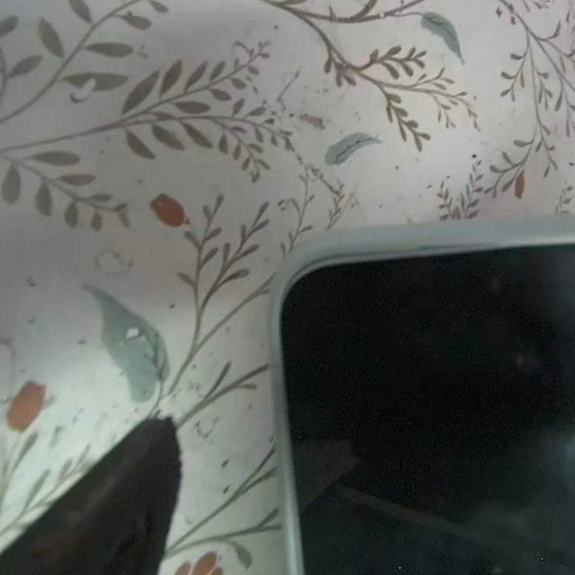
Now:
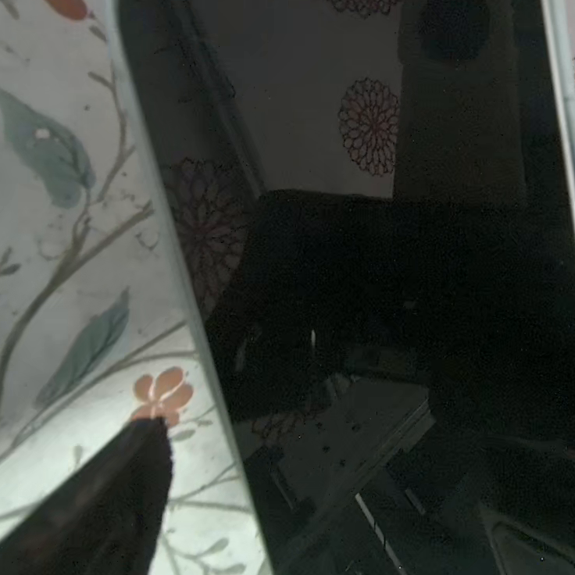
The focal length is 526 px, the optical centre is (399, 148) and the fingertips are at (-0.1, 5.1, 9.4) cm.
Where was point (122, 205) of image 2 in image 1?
[187, 396]
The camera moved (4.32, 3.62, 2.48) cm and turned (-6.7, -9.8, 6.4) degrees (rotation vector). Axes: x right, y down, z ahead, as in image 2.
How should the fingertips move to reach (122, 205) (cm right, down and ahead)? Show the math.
Match in image 1: (187, 396)
Lens distortion: small
Corrected for the turn = (187, 396) rotated by (6.7, 9.8, -6.4) degrees = (315, 330)
Disparity in x = 315 - 122 = 193 px
Pixels from centre = 315 - 399 = -84 px
Depth = (focal length * move right - pixels from centre * move ahead) / disparity = (526 * 4.32 - (-84) * 2.48) / 193 = (2272.32 - (-208.32)) / 193 = 2480.64 / 193 = 12.9 cm
Right of the camera = (x - centre x) * depth / focal length = (122 - 399) * 12.9 / 526 = -6.8 cm
Down from the camera = (y - centre y) * depth / focal length = (205 - 148) * 12.9 / 526 = 1.4 cm
Offset = (right, down, depth) - fingertips = (-6.8, 1.4, 12.9) - (-0.1, 5.1, 9.4) = (-6.7, -3.7, 3.5) cm
Between the fingers? no
